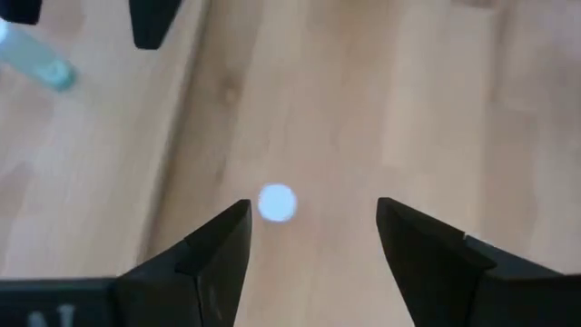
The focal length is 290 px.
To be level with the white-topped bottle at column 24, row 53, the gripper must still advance 0.11 m.
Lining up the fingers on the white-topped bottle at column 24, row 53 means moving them 0.19 m to the left and 0.06 m up.
